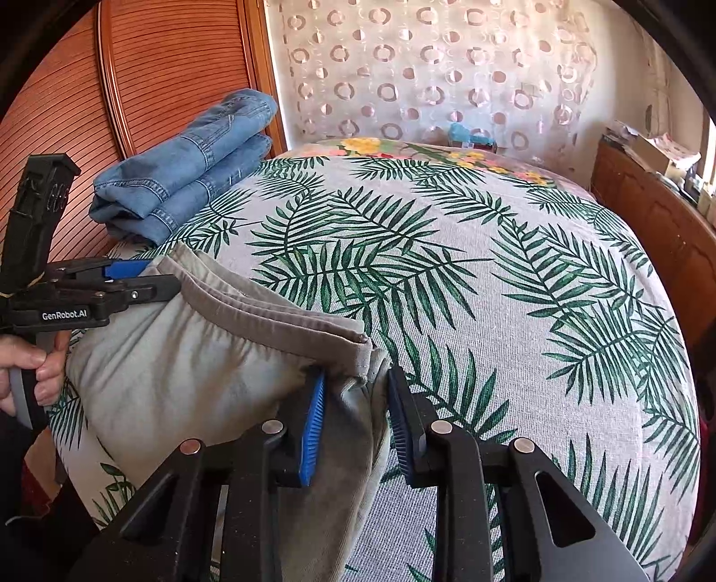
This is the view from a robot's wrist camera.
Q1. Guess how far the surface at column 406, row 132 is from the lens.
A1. approximately 1667mm

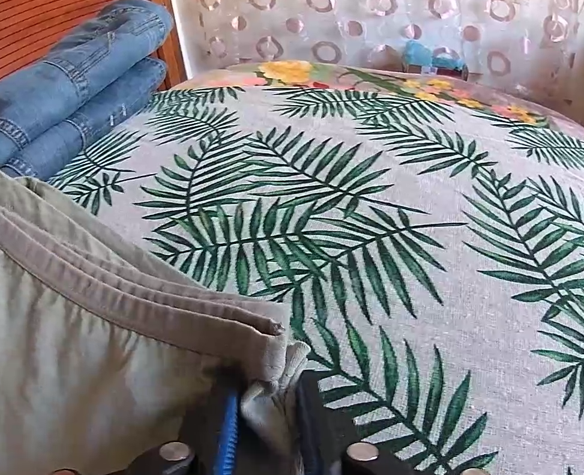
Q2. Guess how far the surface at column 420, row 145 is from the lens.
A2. approximately 263mm

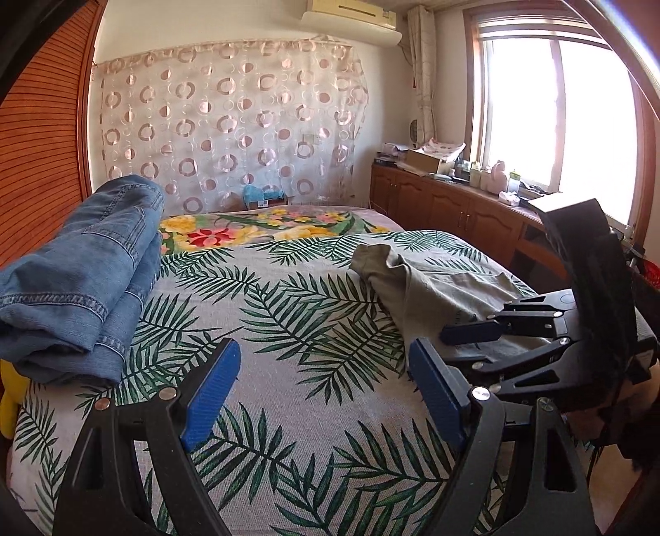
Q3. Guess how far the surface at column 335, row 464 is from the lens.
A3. approximately 124mm

